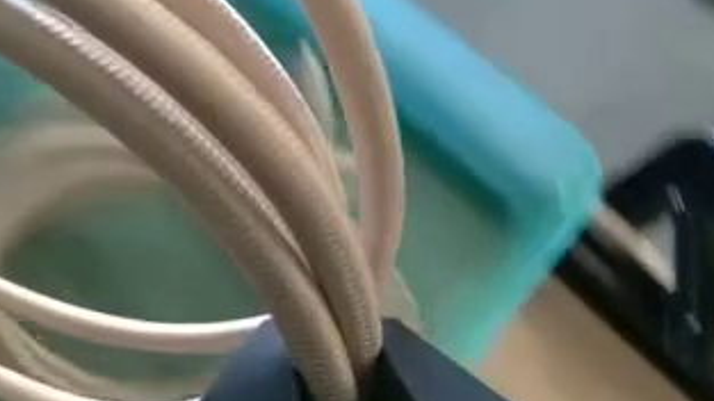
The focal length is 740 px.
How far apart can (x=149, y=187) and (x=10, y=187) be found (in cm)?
5.1

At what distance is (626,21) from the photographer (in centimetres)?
158.7

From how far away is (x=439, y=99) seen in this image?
0.937 feet

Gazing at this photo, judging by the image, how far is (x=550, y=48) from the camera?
59.76 inches

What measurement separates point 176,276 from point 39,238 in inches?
2.07

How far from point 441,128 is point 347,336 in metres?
0.216

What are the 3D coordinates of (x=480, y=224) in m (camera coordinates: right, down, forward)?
(0.049, 0.010, 0.308)

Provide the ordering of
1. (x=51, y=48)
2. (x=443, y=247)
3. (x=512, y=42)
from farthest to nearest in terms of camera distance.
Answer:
(x=512, y=42) → (x=443, y=247) → (x=51, y=48)

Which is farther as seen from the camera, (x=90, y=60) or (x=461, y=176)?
(x=461, y=176)

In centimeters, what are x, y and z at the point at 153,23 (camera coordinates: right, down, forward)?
(-2.0, -1.7, 7.0)

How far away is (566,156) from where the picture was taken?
262 millimetres

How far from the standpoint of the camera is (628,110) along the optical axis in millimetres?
1499

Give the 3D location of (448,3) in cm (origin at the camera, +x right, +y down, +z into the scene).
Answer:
(17.6, -39.1, 150.7)

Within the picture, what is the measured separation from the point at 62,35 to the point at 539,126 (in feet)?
0.709

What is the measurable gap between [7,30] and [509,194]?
247mm

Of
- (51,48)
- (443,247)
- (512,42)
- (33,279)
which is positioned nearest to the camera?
(51,48)

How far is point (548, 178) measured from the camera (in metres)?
0.275

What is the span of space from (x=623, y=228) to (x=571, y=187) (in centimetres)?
6.5

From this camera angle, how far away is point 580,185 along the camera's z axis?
0.851ft

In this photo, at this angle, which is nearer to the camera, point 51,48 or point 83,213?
point 51,48

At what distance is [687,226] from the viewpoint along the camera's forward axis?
0.304m

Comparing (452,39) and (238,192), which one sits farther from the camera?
(452,39)

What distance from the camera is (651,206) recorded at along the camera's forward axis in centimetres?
32.5
